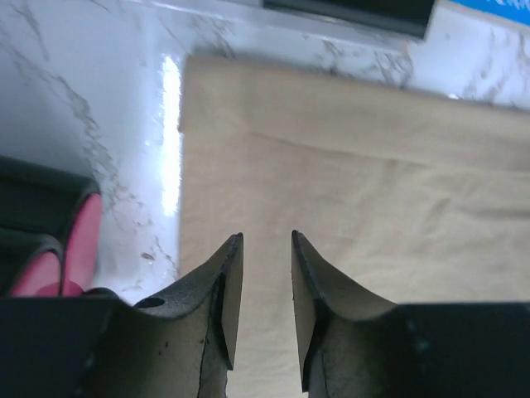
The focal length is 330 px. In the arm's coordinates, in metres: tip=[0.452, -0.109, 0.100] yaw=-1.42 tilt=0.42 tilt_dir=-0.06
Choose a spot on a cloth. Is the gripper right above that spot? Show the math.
Cloth: at (406, 184)
Spot straight below the gripper: (255, 170)
Error right in the image ≈ 0.112 m
Error up in the image ≈ -0.015 m
Image right, in the arm's axes = (cos(yaw), sin(yaw)) = (cos(-1.42), sin(-1.42)) = (0.150, -0.989)
Image up, in the arm's axes = (-sin(yaw), cos(yaw)) = (0.989, 0.150)
Move = error right * image right + error up * image up = 0.112 * (0.150, -0.989) + (-0.015) * (0.989, 0.150) = (0.002, -0.113) m
New position = tip + move = (0.452, -0.109) + (0.002, -0.113) = (0.454, -0.222) m
Length of the move = sqrt(0.002^2 + (-0.113)^2) = 0.113 m
Lined up (within 0.02 m)? 0.113 >= 0.02, so no
